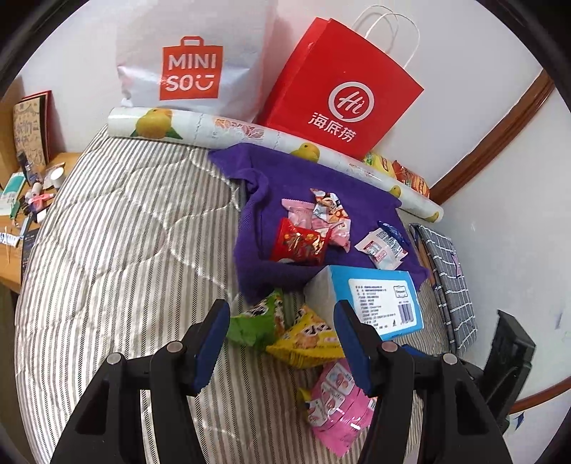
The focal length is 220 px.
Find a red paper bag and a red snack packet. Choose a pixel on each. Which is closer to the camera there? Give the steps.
Red paper bag: pixel (339, 92), depth ≈ 28.9 cm
Red snack packet: pixel (296, 243), depth ≈ 24.3 cm
Comparison: 24.3 < 28.9
Closer: red snack packet
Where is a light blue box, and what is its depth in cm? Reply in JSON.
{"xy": [383, 300], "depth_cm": 22.2}
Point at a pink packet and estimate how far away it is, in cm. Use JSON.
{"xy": [339, 409], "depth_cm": 14.1}
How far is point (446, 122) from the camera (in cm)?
42.8
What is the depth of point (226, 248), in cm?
24.0
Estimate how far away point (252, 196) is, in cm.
24.4
